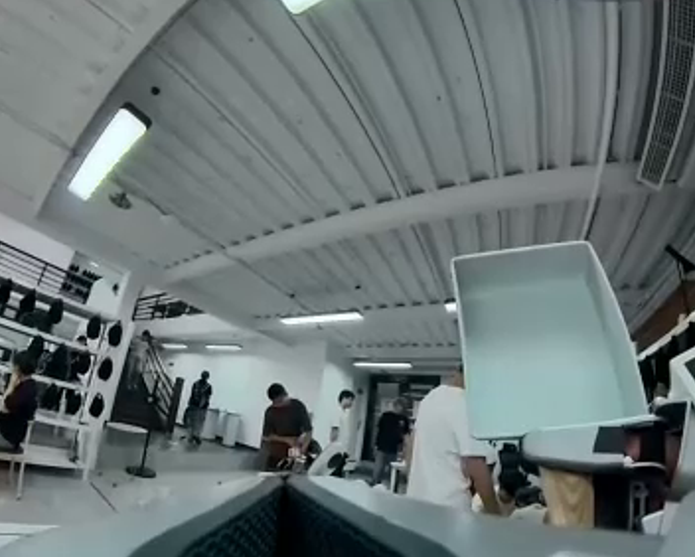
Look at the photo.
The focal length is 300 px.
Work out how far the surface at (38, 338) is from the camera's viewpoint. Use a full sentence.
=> From the look of it, the surface at (38, 338) is 6.1 feet from the camera.
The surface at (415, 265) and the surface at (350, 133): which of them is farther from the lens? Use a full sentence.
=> Out of the surface at (415, 265) and the surface at (350, 133), the one further from the camera is the surface at (415, 265).
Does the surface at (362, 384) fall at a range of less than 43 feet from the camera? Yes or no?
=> Yes
